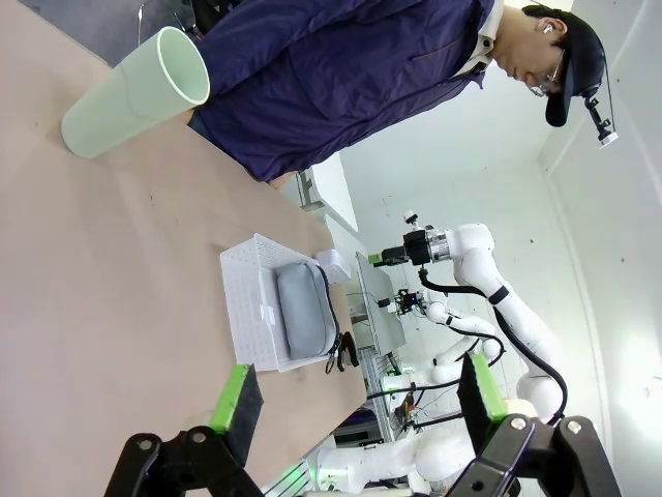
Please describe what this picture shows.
A sideways view from a gripper shows a person in a dark jacket and cap beside a table holding a pale green cup and a white basket with a gray pouch, with white robot arms in the background.
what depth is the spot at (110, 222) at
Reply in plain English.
It's about 37.6cm away.
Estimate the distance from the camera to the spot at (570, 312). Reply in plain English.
299.7cm, roughly.
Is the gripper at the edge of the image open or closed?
The gripper is open.
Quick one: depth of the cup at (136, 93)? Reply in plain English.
Looks like 28.6cm.
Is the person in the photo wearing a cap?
Yes, a black cap.
